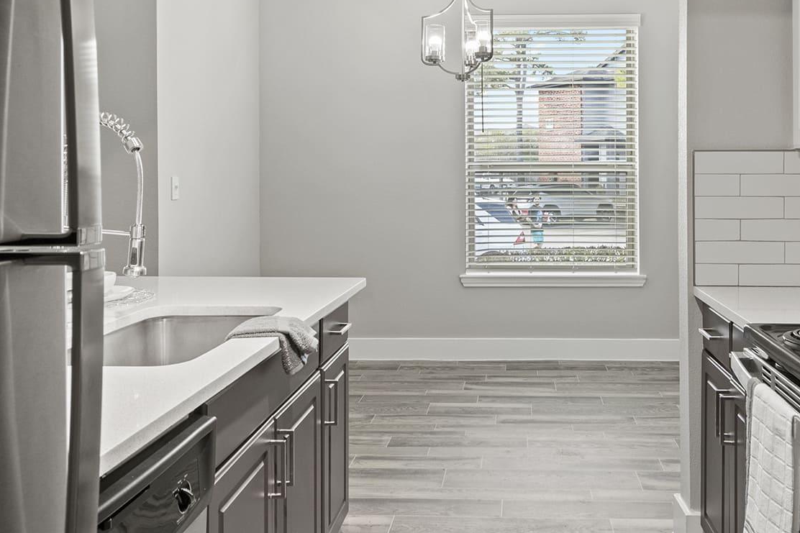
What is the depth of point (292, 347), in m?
2.250
